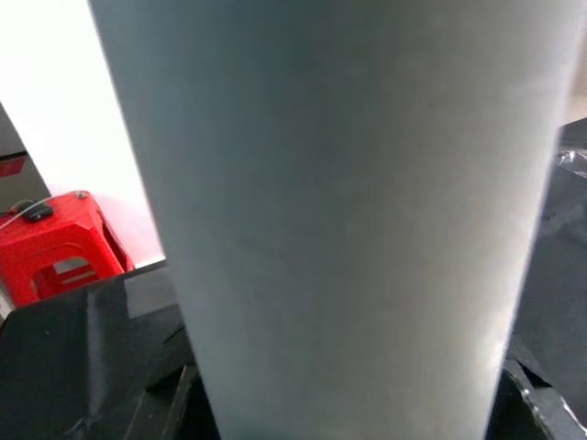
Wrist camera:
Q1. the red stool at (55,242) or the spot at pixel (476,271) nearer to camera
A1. The spot at pixel (476,271)

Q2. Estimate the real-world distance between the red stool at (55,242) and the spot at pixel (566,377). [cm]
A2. 104.7cm

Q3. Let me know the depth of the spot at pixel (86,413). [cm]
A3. 27.9cm

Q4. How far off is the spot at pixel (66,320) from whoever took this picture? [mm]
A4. 359mm

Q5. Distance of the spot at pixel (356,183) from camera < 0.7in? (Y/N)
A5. N

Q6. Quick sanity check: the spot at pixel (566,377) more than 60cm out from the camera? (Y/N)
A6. N

